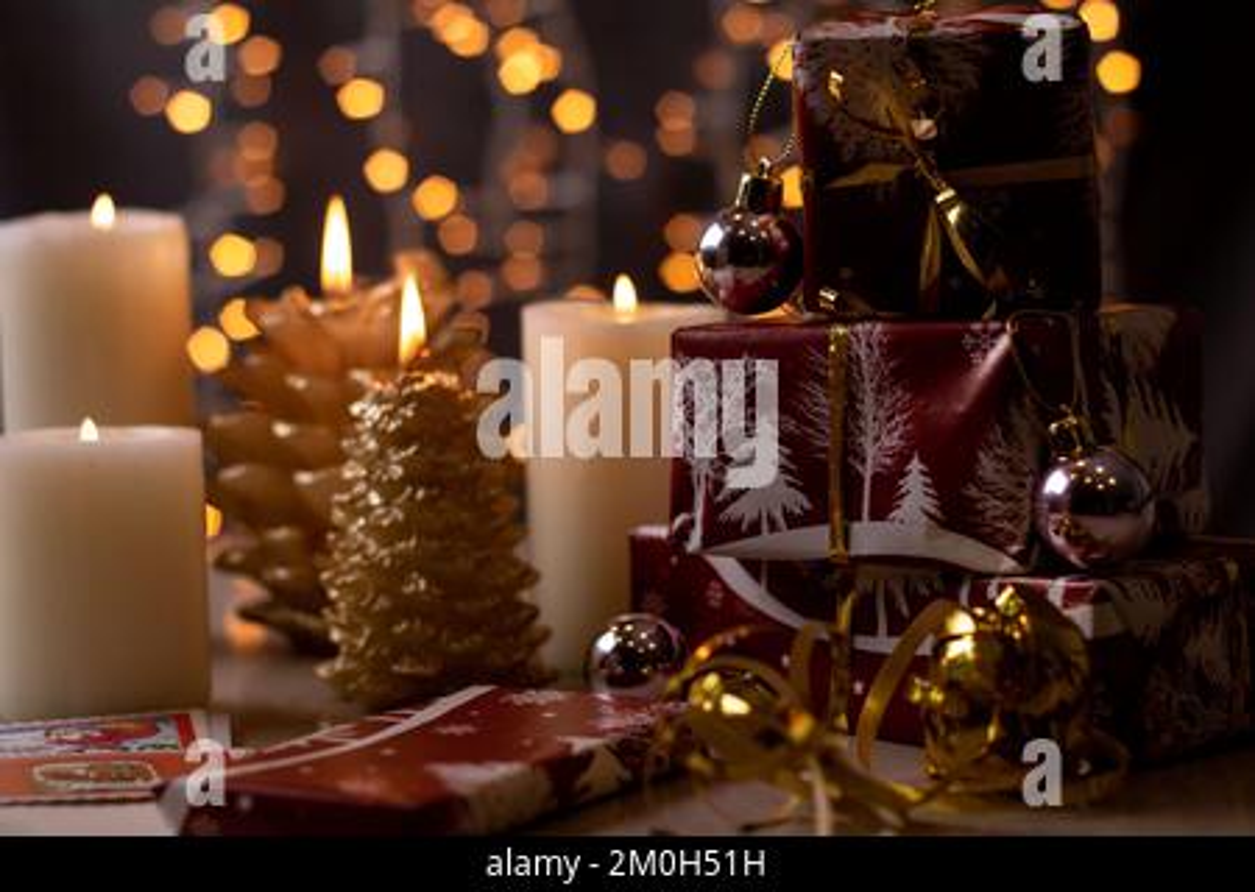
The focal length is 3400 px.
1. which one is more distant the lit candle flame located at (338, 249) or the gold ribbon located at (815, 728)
My answer is the lit candle flame.
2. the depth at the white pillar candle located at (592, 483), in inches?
Around 52.2 inches.
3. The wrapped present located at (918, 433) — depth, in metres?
It's 1.164 metres away.
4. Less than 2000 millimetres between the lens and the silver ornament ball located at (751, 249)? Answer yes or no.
Yes.
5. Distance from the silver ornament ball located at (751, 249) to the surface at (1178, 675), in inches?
Estimated: 8.5 inches.
